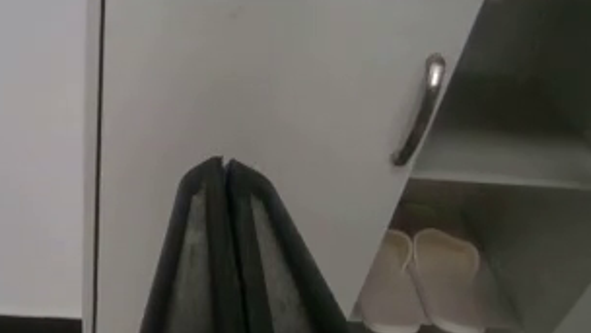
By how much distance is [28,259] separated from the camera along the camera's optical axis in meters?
0.775

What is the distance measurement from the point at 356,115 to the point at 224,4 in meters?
0.118

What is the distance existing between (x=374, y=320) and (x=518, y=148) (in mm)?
209

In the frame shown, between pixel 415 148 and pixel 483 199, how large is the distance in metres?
0.391

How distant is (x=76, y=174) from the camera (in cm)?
70.9

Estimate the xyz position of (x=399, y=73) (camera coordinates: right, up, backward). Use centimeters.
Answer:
(6.1, 5.7, -41.5)

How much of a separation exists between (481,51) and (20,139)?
50.3cm

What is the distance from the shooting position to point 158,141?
402mm

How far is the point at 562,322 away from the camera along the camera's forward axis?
0.639m

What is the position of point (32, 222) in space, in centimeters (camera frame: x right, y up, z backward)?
(-32.6, -6.8, -73.9)

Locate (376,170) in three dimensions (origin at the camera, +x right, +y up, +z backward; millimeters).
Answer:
(53, -3, -460)

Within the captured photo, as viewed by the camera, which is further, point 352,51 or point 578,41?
point 578,41

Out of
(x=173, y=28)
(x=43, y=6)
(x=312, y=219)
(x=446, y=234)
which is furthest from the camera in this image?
(x=446, y=234)

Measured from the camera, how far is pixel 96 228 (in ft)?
1.436

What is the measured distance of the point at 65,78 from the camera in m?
0.638

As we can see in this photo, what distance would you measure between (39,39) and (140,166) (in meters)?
0.281

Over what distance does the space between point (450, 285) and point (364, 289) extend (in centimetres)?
10.6

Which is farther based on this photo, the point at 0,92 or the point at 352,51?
the point at 0,92

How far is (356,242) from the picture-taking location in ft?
1.643

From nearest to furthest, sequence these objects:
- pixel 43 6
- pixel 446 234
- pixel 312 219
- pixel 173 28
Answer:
pixel 173 28 < pixel 312 219 < pixel 43 6 < pixel 446 234

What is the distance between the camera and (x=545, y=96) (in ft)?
2.359

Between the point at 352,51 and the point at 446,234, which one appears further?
the point at 446,234

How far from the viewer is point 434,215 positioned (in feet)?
2.682
